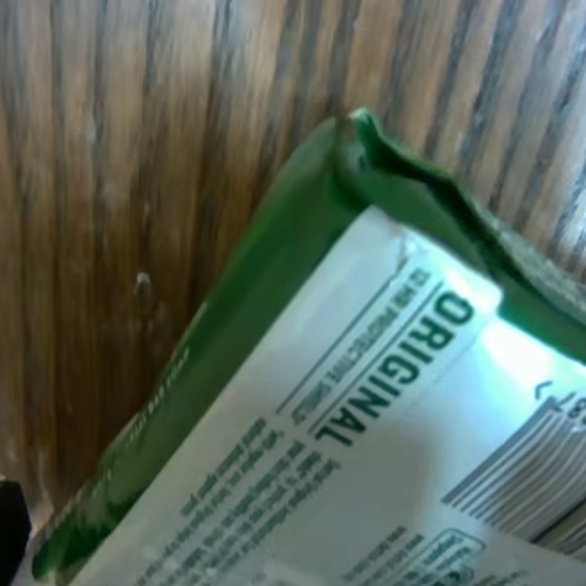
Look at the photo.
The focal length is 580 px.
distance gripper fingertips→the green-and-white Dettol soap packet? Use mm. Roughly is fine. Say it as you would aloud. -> Fifty millimetres.
